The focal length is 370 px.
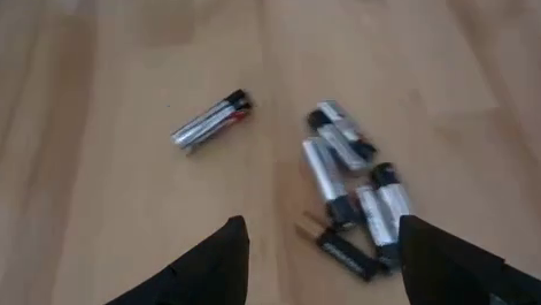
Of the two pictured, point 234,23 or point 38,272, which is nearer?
point 38,272

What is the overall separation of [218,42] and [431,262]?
0.699 ft

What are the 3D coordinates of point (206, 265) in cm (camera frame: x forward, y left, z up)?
(7.4, 1.3, -2.3)

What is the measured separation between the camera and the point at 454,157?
0.20m

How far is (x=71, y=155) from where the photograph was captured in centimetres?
21.5

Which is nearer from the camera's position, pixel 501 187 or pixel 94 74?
pixel 501 187

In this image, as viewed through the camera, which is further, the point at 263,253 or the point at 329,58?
the point at 329,58

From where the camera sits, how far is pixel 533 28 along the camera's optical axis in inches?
9.51

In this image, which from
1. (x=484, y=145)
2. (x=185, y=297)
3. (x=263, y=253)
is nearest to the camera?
(x=185, y=297)

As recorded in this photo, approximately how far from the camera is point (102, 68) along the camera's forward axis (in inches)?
9.89

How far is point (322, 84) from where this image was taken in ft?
0.75

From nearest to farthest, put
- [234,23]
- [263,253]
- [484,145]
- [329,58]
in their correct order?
1. [263,253]
2. [484,145]
3. [329,58]
4. [234,23]

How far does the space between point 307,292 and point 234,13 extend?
198 mm

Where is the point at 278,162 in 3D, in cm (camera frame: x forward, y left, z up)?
(20.3, -0.4, -0.6)

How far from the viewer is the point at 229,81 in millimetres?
237

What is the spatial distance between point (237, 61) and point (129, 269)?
5.56 inches

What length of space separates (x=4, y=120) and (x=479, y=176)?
0.914 feet

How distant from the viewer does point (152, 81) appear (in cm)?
24.1

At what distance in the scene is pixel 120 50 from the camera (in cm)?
25.9

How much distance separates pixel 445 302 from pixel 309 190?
119mm

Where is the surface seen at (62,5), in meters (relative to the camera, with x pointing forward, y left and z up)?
(0.290, 0.157, 0.111)

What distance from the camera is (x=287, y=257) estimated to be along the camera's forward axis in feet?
0.57

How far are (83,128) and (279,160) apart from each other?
0.12m
